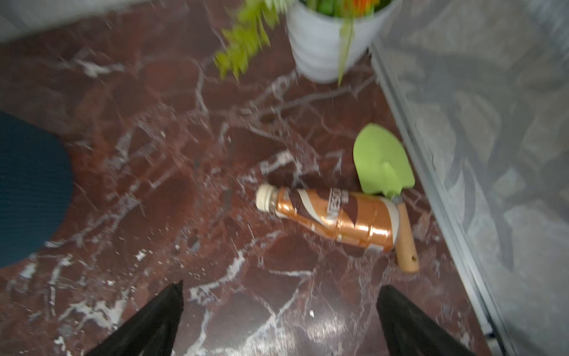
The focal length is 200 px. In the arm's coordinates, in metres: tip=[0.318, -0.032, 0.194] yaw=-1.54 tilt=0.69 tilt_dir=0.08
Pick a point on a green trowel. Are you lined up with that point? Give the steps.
Green trowel: at (384, 169)
Spot straight below the gripper: (284, 251)
Error right in the image ≈ 0.137 m
Error up in the image ≈ 0.101 m
Image right, in the arm's axes = (cos(yaw), sin(yaw)) = (cos(-1.54), sin(-1.54)) = (0.031, -1.000)
Image up, in the arm's axes = (-sin(yaw), cos(yaw)) = (1.000, 0.031)
Move = error right × image right + error up × image up = 0.137 × (0.031, -1.000) + 0.101 × (1.000, 0.031) = (0.105, -0.134) m
New position = tip + move = (0.318, -0.032) + (0.105, -0.134) = (0.423, -0.166) m
Distance to move = √(0.105² + (-0.134)²) = 0.170 m
Lined up (within 0.02 m)? 0.170 ≥ 0.02, so no
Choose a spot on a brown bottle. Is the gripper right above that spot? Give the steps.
Brown bottle: at (356, 219)
Spot straight below the gripper: (284, 251)
Error right in the image ≈ 0.080 m
Error up in the image ≈ 0.038 m
Image right, in the arm's axes = (cos(yaw), sin(yaw)) = (cos(-1.54), sin(-1.54)) = (0.031, -1.000)
Image up, in the arm's axes = (-sin(yaw), cos(yaw)) = (1.000, 0.031)
Move = error right × image right + error up × image up = 0.080 × (0.031, -1.000) + 0.038 × (1.000, 0.031) = (0.040, -0.079) m
New position = tip + move = (0.318, -0.032) + (0.040, -0.079) = (0.358, -0.111) m
Distance to move = √(0.040² + (-0.079)²) = 0.089 m
Lined up (within 0.02 m)? 0.089 ≥ 0.02, so no
